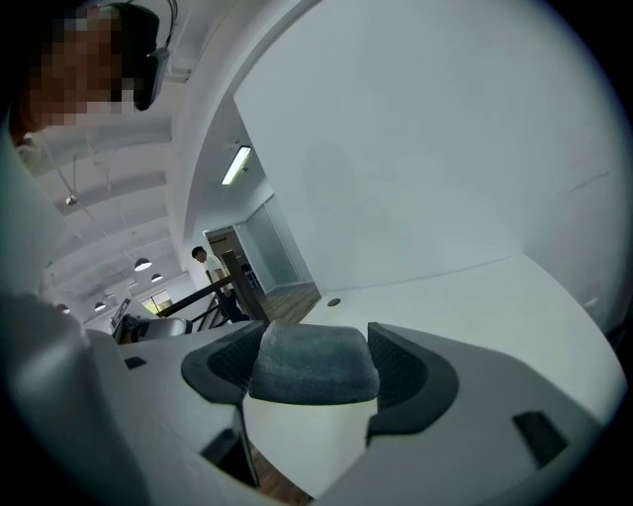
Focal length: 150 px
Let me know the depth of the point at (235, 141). 236.9 cm.
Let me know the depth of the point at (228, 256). 164.4 cm.
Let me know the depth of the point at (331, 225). 62.5 cm.
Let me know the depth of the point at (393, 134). 37.2 cm.
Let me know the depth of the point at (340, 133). 45.9 cm.
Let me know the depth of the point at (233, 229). 456.3 cm.
